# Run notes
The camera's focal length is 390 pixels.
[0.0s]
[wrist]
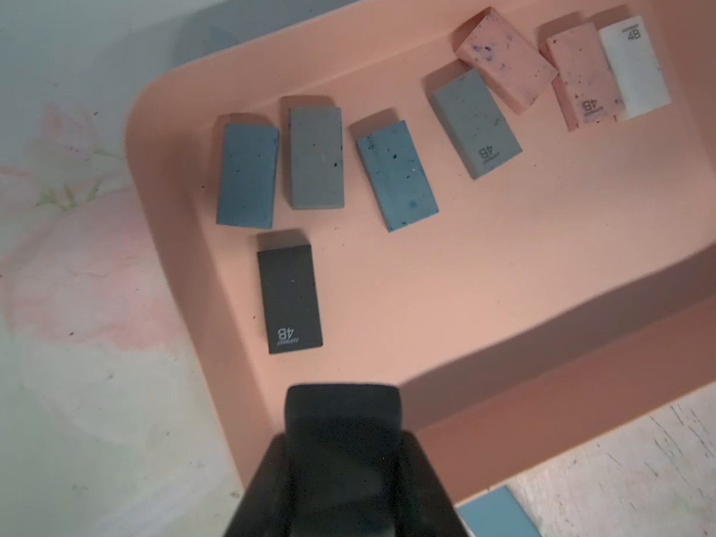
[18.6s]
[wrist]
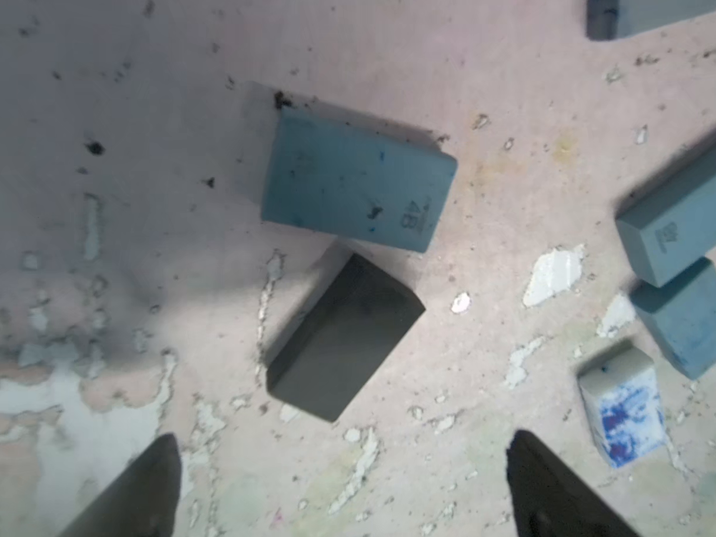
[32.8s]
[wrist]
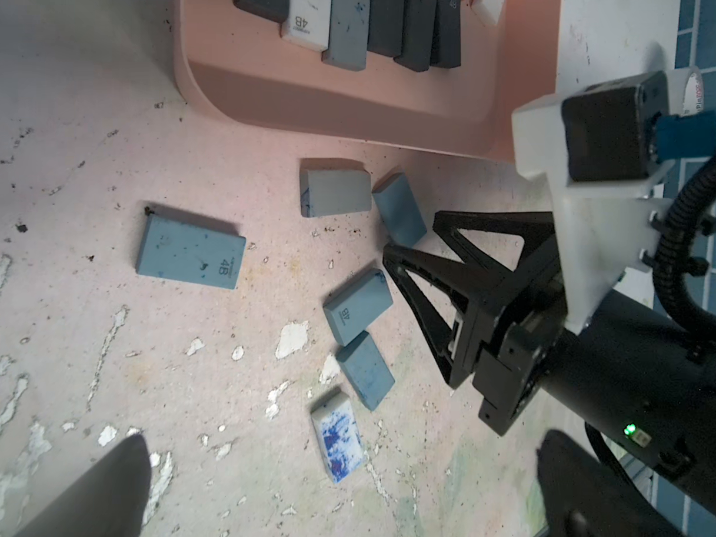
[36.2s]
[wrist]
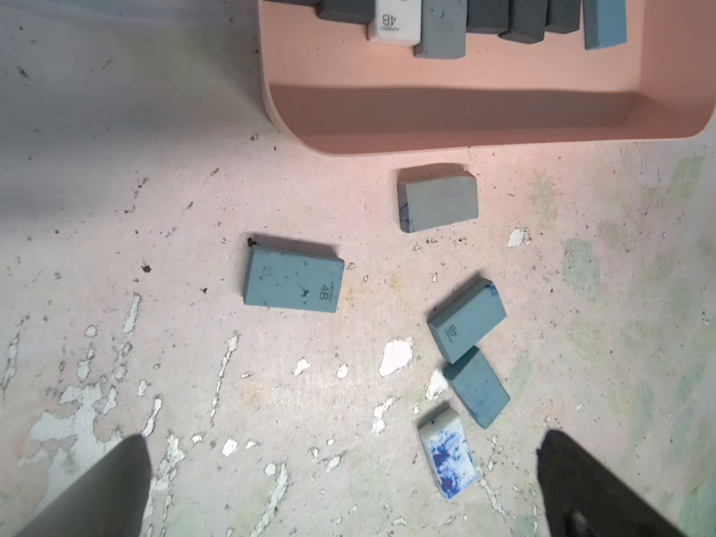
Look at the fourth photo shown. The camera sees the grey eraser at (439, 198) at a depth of twenty-one centimetres.
